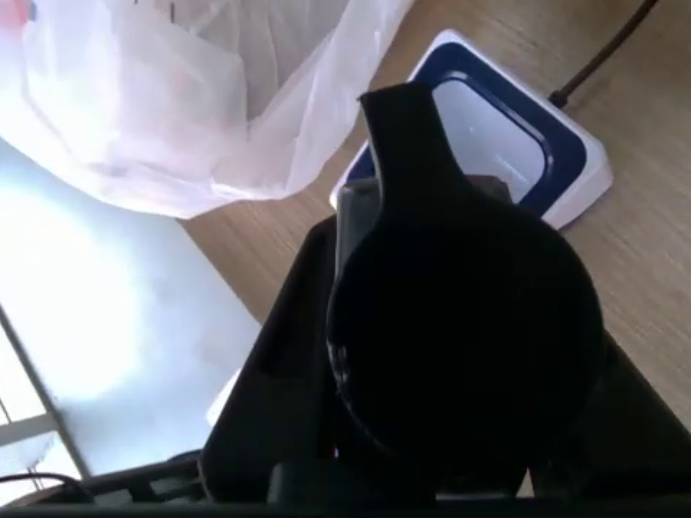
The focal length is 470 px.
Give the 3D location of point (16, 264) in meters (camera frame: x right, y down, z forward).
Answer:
(-1.175, 0.018, 1.759)

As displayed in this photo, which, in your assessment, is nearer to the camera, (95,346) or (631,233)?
(631,233)

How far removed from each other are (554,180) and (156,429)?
1459 millimetres

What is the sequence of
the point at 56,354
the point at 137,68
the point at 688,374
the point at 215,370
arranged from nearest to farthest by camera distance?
the point at 688,374
the point at 137,68
the point at 215,370
the point at 56,354

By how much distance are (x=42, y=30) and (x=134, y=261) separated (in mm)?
1286

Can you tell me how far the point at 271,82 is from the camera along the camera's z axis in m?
0.33

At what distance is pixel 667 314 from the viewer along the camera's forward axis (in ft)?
0.70

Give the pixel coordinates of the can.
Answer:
(454, 324)

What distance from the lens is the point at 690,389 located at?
0.677 feet

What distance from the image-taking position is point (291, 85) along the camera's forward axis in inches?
12.62

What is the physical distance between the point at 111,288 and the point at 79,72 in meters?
1.35

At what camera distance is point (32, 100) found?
28.0 centimetres

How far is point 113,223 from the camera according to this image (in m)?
1.52

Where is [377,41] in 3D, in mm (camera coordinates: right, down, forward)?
(16, -108, 232)

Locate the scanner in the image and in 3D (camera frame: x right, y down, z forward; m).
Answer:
(526, 130), at (0.073, -0.052, 0.186)

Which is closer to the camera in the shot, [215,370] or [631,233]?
[631,233]

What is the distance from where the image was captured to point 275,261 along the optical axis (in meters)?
0.33

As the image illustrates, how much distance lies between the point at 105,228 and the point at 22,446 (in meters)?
0.75

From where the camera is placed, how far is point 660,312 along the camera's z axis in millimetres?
214
